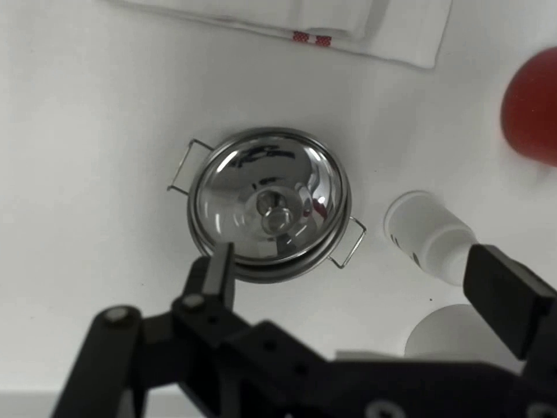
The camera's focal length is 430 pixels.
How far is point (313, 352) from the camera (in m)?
0.09
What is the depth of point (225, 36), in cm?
24.6
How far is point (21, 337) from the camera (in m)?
0.29
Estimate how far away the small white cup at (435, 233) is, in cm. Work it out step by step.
Actual size ≈ 3.8 cm
Edge pixels: (413, 259), (452, 215)
Apparent size = √((452 - 413)² + (259 - 215)²) = 59 px
Depth = focal length × actual size / apparent size = 430 × 3.8 / 59 = 27.7 cm
